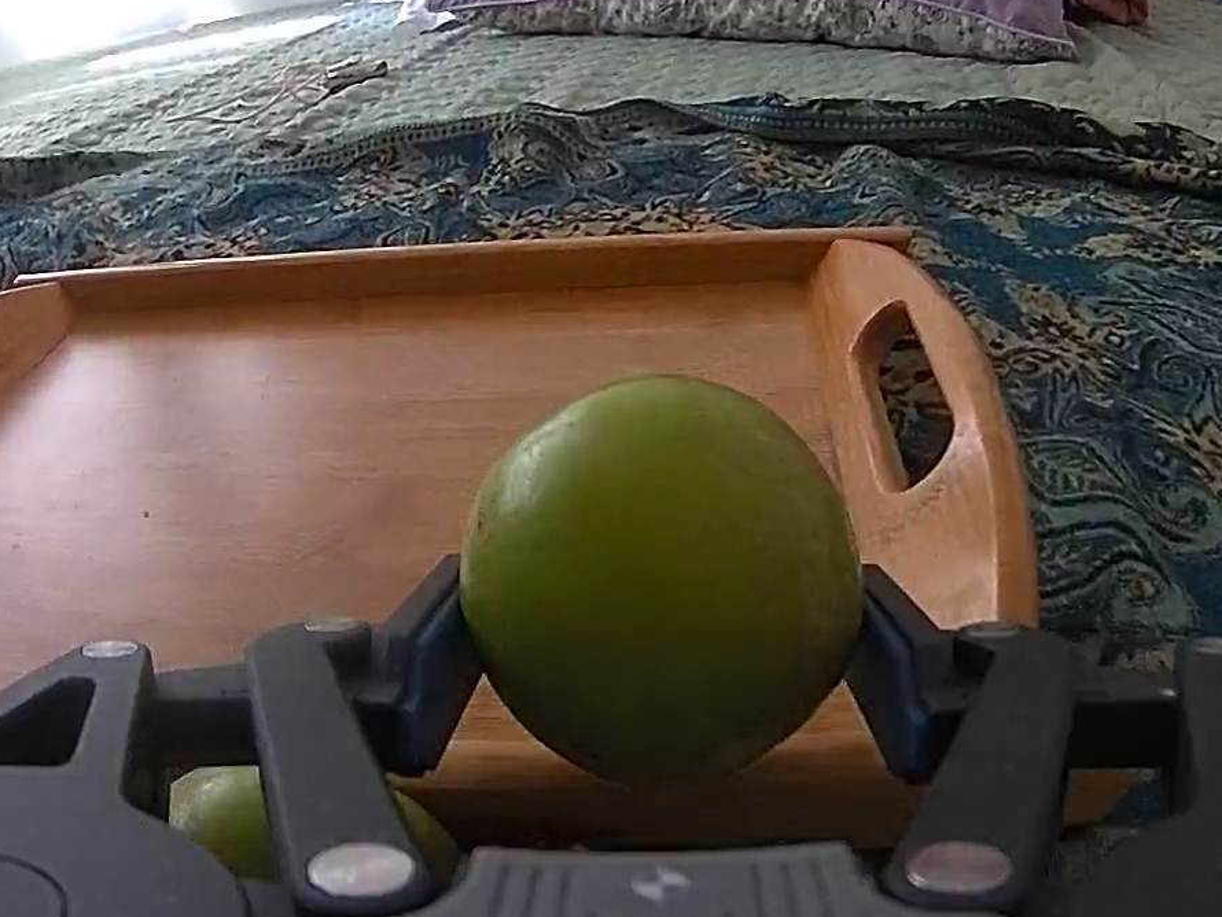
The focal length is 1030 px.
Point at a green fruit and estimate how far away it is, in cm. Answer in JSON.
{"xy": [658, 555], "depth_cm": 10.5}
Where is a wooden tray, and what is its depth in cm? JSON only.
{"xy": [192, 455], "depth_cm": 28.3}
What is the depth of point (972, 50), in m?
0.849
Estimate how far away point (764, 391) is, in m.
0.300
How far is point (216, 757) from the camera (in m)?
0.084
